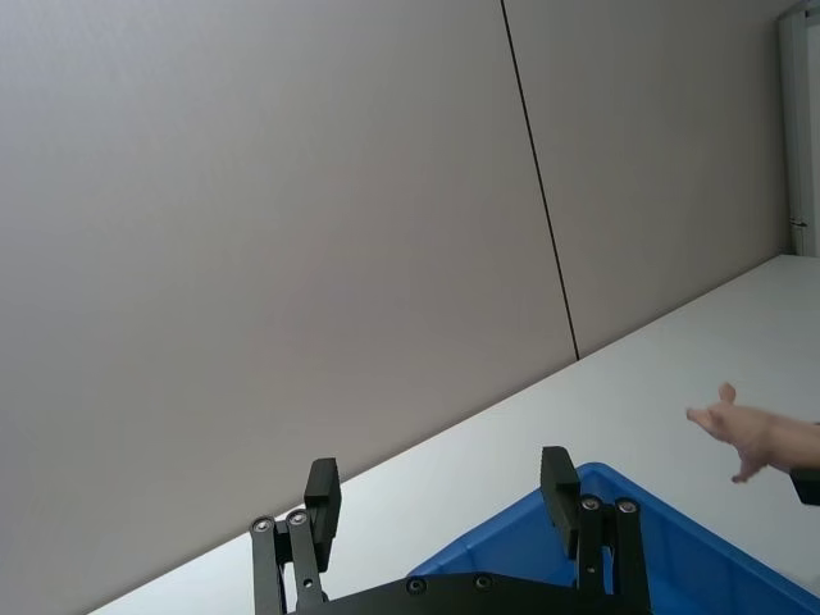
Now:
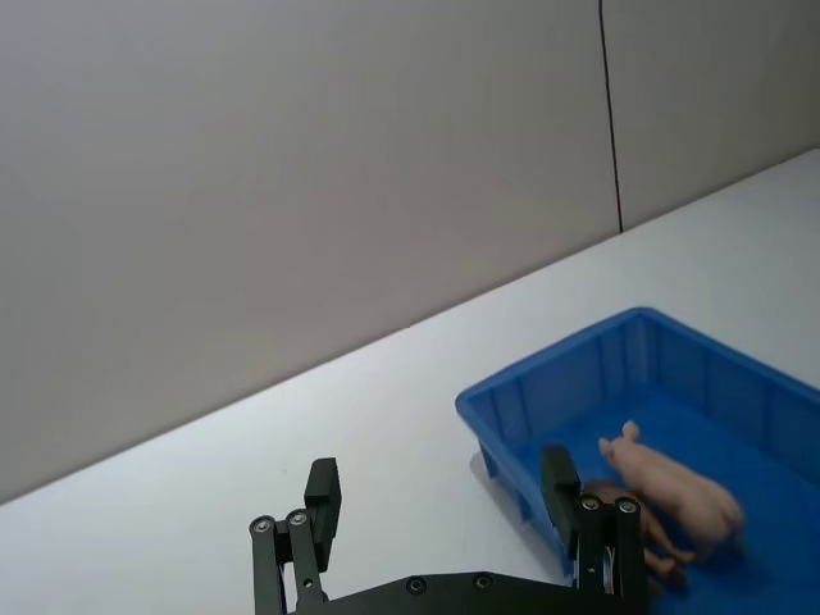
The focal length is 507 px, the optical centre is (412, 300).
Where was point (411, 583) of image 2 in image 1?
on the gripper
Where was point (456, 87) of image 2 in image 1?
[404, 234]
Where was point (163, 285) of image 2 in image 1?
[100, 445]
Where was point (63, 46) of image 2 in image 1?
[9, 218]
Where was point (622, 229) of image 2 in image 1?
[577, 356]
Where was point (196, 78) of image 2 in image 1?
[144, 240]
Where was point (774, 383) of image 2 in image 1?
[732, 563]
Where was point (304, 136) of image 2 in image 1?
[253, 288]
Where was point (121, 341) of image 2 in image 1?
[48, 510]
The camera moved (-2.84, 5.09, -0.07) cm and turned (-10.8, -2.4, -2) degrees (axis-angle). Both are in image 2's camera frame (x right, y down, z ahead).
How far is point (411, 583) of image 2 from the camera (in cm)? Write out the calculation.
Same point in image 1: it moves with the camera, so can't triangulate
Estimated depth ≈ 12.9 cm
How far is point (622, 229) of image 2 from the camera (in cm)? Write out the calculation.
Same point in image 1: (577, 356)
Lens distortion: small
With the camera's turn undone = (577, 356) rotated by (10.8, 2.4, 2) degrees = (600, 266)
Parallax in y = 266 - 229 = 37 px
Pixels from centre = 266 - 300 = -34 px
Depth = (focal length * move down - pixels from centre * move ahead) / parallax = (507 * 5.09 - (-34) * (-0.07)) / 37 = (2580.63 - 2.38) / 37 = 2578.25 / 37 = 69.7 cm
